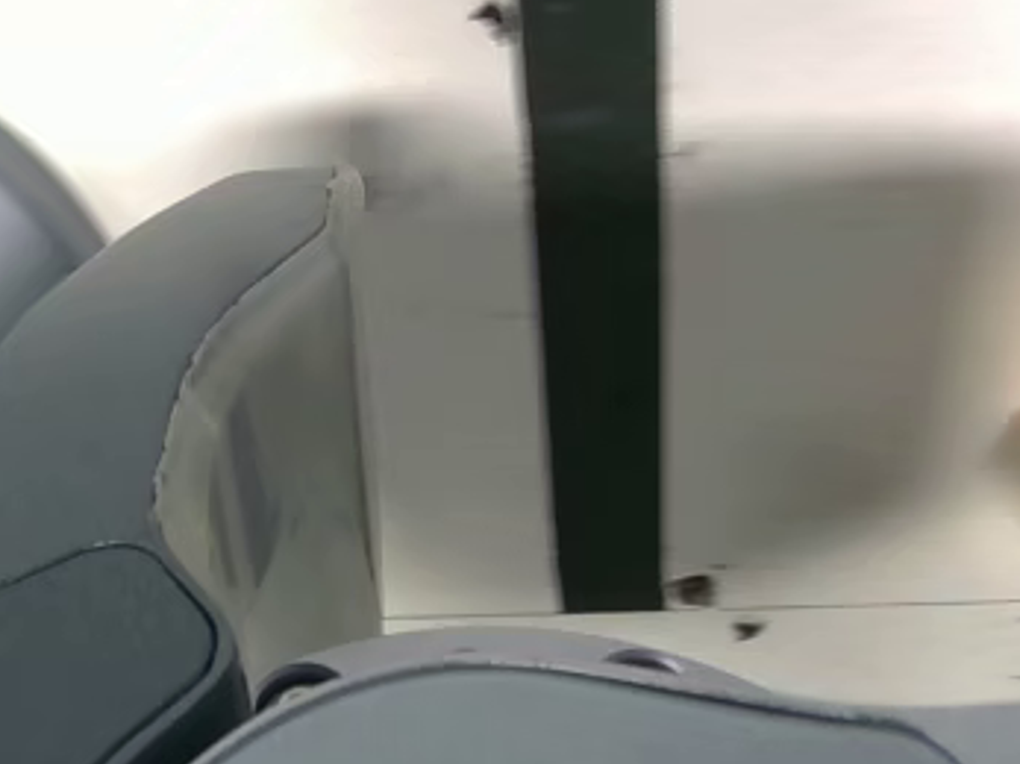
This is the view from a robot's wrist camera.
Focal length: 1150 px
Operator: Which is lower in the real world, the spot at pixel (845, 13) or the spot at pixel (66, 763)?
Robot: spot at pixel (845, 13)
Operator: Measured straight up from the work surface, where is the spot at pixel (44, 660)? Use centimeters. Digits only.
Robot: 11.1
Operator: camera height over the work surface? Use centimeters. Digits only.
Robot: 15.5
